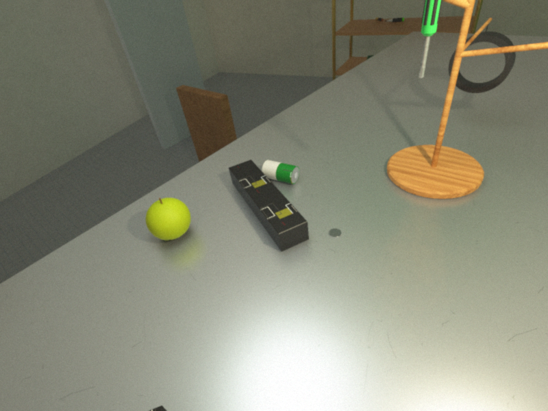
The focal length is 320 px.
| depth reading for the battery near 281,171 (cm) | 57.0 |
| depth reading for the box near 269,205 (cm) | 48.6 |
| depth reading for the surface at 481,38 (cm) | 53.6 |
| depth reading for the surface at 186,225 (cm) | 49.2 |
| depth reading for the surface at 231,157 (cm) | 68.3 |
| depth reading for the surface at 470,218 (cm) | 46.5 |
